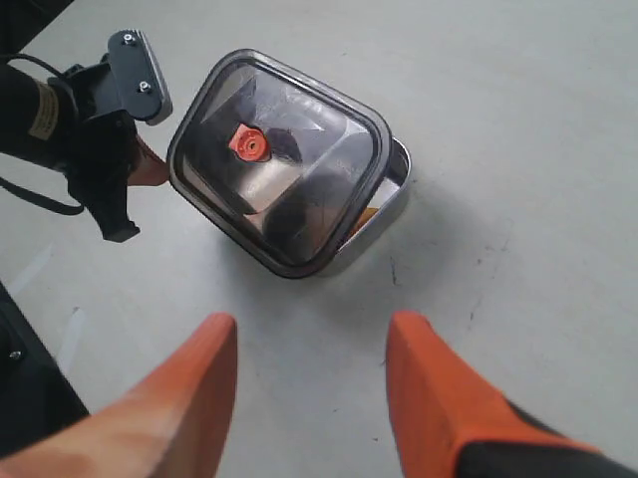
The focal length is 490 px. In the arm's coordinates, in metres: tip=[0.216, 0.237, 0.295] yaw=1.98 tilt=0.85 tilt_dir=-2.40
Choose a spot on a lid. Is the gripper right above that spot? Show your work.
Lid: pixel (280, 158)
Where the gripper would land: (445, 418)
Error right in the image ≈ -0.123 m
Error up in the image ≈ 0.224 m
Image right, in the arm's axes = (cos(yaw), sin(yaw)) = (cos(1.98), sin(1.98)) = (-0.398, 0.917)
Image up, in the arm's axes = (-sin(yaw), cos(yaw)) = (-0.917, -0.398)
Move = error right · image right + error up · image up = -0.123 · (-0.398, 0.917) + 0.224 · (-0.917, -0.398) = (-0.156, -0.202) m
Goal = tip + move = (0.216, 0.237) + (-0.156, -0.202) = (0.060, 0.035) m
Distance to move = √((-0.156)² + (-0.202)²) = 0.255 m
Lined up (within 0.02 m)? 0.255 ≥ 0.02, so no
